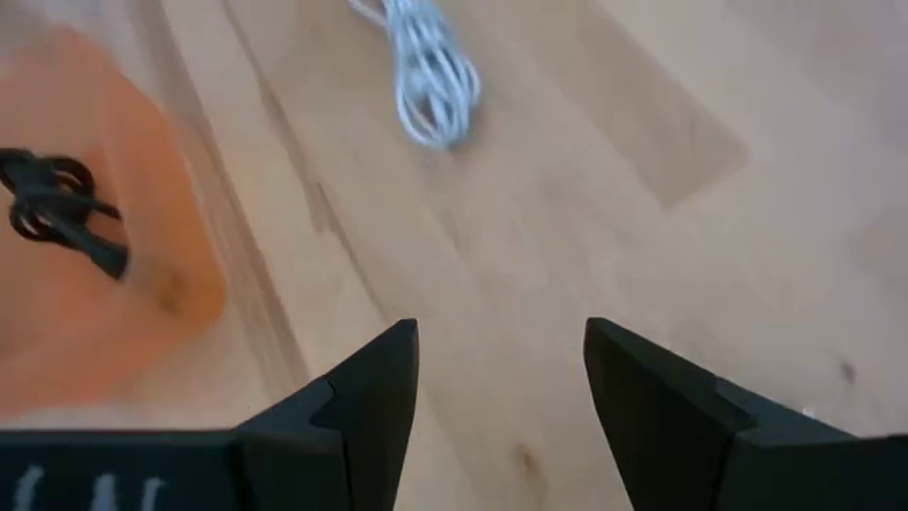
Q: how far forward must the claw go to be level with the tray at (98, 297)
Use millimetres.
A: 141 millimetres in the pointing direction.
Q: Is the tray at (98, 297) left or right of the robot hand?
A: The answer is left.
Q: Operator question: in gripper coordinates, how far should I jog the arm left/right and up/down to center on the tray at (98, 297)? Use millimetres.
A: Move the gripper 218 millimetres to the left and 58 millimetres down.
